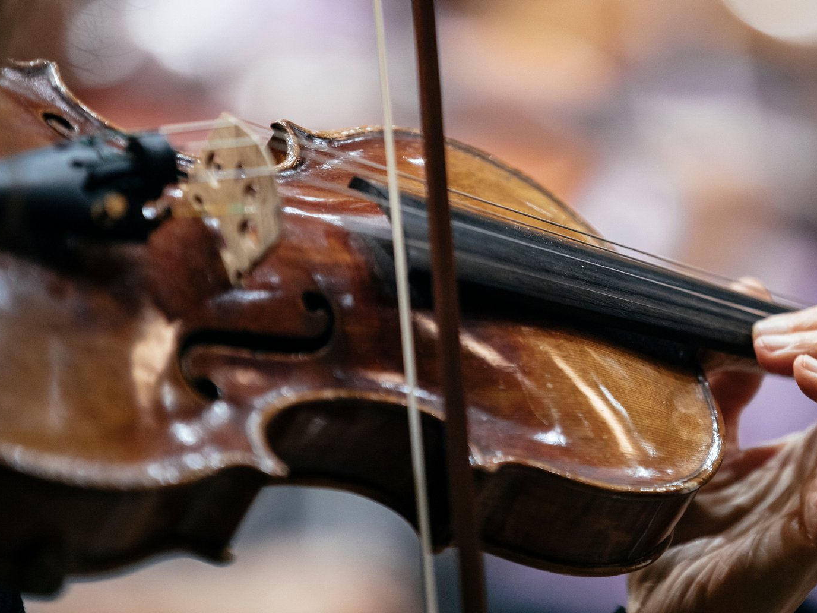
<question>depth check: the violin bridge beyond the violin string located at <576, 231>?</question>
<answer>Nope</answer>
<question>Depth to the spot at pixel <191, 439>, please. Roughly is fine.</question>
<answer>232 mm</answer>
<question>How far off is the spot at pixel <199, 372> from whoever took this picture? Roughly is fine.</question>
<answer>244 mm</answer>
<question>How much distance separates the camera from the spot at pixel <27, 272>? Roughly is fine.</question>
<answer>234 mm</answer>
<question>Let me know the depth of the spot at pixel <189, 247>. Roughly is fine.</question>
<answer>261 mm</answer>
